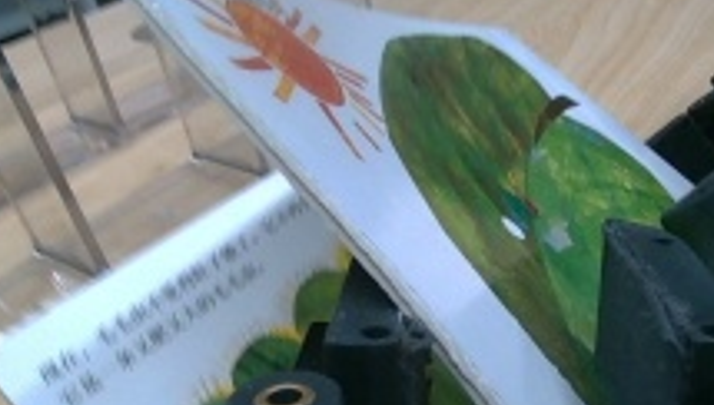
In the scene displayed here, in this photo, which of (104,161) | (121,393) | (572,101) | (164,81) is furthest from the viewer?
(164,81)

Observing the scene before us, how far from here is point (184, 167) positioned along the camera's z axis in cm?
34.6

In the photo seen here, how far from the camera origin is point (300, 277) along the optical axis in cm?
16.1

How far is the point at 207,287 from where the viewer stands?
0.156 meters

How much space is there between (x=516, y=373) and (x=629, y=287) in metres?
0.018

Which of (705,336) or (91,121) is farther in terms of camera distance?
(91,121)

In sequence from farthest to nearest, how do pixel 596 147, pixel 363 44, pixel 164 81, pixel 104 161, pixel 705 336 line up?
pixel 164 81 → pixel 104 161 → pixel 596 147 → pixel 363 44 → pixel 705 336

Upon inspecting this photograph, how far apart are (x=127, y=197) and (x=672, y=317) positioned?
29.2 cm

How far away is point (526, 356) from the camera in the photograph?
9.0cm

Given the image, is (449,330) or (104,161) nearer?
(449,330)

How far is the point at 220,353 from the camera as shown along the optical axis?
0.142 meters

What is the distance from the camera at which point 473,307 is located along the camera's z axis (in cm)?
9.1

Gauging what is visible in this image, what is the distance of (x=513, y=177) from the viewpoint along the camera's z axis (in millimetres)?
153

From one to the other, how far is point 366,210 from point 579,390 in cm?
3.7

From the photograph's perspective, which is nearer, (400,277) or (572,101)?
(400,277)

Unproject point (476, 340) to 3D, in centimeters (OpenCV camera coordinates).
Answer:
(1.5, 1.7, 8.6)

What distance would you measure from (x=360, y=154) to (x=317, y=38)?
4.2 centimetres

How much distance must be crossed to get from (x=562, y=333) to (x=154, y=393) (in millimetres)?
74

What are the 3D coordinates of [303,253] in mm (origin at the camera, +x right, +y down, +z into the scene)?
(-11, 12, 165)

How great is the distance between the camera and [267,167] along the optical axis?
0.320 meters

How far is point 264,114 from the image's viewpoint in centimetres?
9.6

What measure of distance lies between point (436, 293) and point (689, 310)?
30 mm

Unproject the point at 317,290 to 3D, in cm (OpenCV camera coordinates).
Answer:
(-0.8, 1.9, 15.7)
